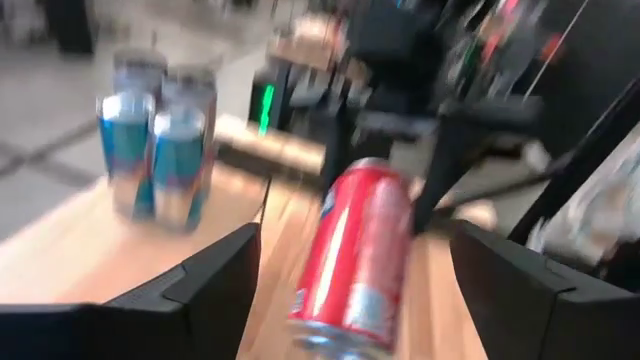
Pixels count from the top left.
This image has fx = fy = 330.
[request] How much should the end effector move right or left, up or down, and forward or back to get to the can?
A. right: 0.01 metres / up: 0.04 metres / forward: 0.06 metres
B. right: 0.01 metres / down: 0.04 metres / forward: 0.06 metres
[reply] B
